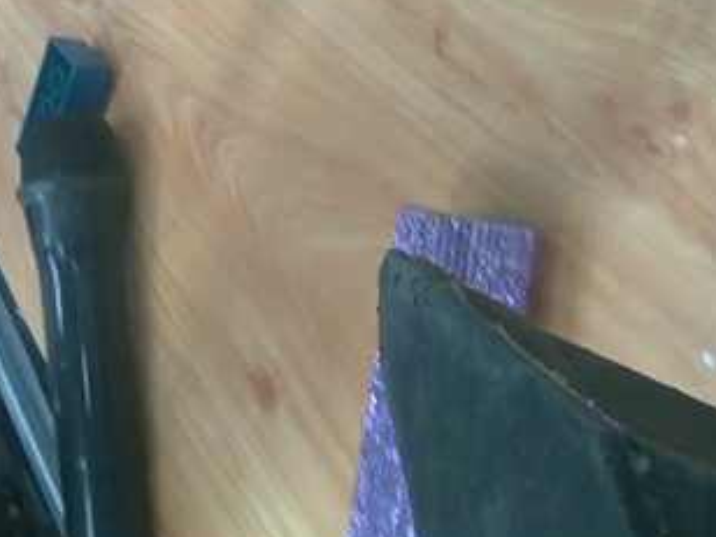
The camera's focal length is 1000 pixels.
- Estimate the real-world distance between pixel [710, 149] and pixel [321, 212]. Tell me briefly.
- ~5.2 inches
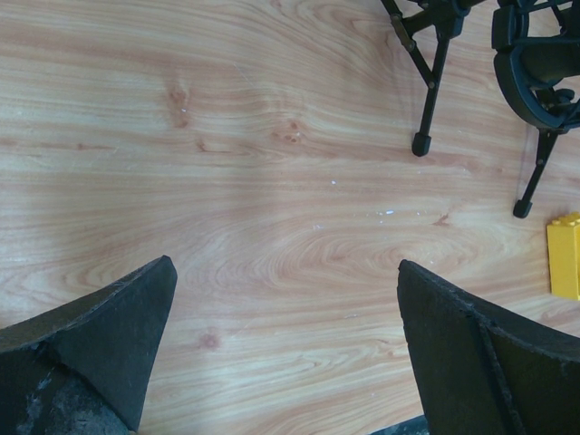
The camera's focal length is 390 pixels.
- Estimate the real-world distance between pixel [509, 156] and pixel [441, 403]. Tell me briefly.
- ~17.0 inches
